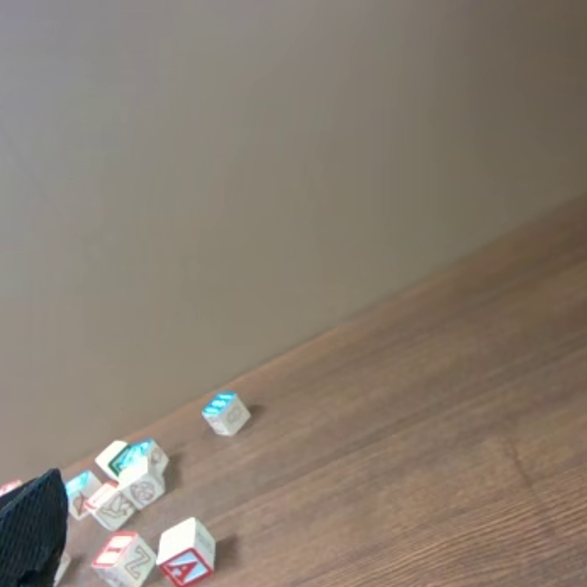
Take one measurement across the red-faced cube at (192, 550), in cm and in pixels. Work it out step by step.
Real size ≈ 3.9 cm
Edges: (159, 567), (212, 541)
Apparent size = √((212 - 159)² + (567 - 541)²) = 59 px
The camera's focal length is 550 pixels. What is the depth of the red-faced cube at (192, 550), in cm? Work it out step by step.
Distance = focal length × real size / apparent size = 550 × 3.9 / 59 = 36.4 cm
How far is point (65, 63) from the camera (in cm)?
52.2
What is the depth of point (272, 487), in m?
0.438
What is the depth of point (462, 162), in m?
0.589
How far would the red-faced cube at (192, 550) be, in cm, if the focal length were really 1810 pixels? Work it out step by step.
Distance = focal length × real size / apparent size = 1810 × 3.9 / 59 = 119.6 cm
